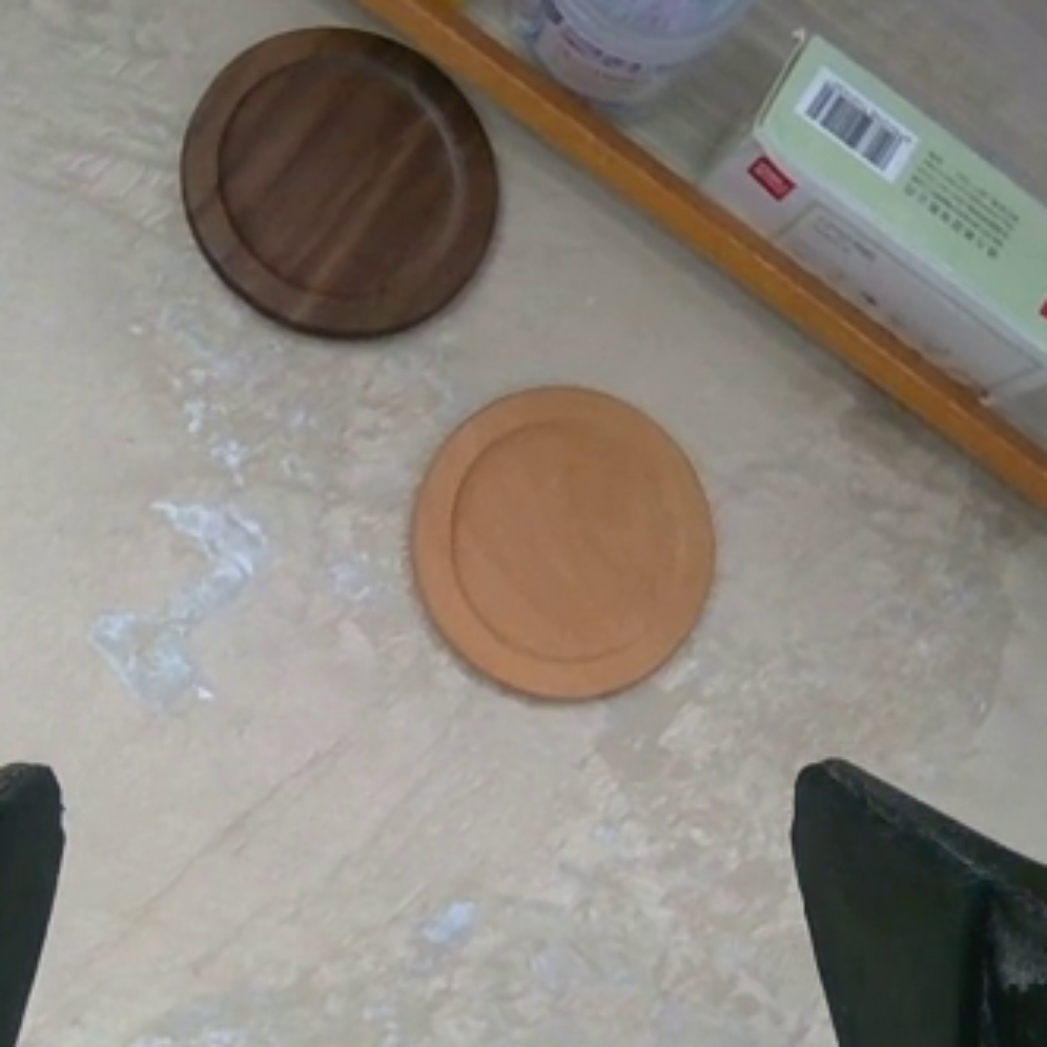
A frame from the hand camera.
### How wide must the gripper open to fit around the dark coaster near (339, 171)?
Roughly 0.09 metres.

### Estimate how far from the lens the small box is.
Roughly 0.32 metres.

